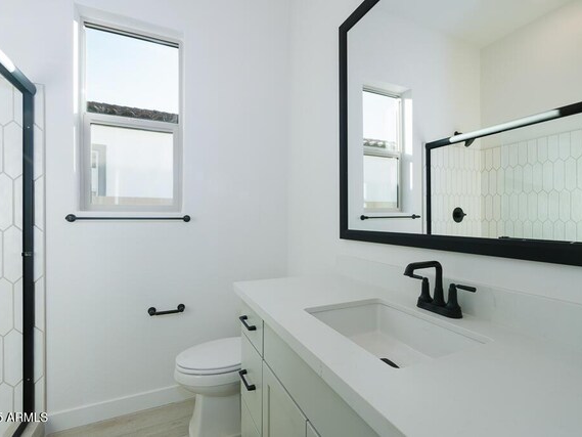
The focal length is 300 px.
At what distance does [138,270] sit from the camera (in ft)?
5.73

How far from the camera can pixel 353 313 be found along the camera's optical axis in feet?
3.41

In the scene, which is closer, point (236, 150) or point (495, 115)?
point (495, 115)

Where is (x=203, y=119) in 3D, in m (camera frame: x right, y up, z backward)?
(-0.55, 0.62, -1.87)

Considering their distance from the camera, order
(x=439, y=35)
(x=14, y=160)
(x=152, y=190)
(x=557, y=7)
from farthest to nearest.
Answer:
1. (x=152, y=190)
2. (x=14, y=160)
3. (x=439, y=35)
4. (x=557, y=7)

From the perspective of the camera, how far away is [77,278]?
1633mm

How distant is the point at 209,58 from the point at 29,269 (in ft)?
5.03

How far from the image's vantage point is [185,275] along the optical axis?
184cm

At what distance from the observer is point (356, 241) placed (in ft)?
4.65

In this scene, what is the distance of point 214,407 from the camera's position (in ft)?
4.83

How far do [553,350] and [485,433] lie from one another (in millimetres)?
413

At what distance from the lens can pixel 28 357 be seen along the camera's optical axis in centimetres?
152

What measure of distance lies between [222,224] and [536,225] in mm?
1598

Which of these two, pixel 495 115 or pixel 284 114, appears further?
pixel 284 114

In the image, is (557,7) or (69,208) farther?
(69,208)

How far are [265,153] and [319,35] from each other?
2.55 feet

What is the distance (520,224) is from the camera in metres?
0.77

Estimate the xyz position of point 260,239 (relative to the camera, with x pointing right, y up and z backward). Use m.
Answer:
(-0.21, -0.15, -2.04)

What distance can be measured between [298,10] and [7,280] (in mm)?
2252

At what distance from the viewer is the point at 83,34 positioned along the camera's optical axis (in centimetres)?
172

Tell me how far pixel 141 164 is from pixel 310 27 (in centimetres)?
134

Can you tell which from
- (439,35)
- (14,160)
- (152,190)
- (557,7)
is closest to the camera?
(557,7)

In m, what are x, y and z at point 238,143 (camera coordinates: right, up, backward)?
(-0.34, 0.49, -1.97)
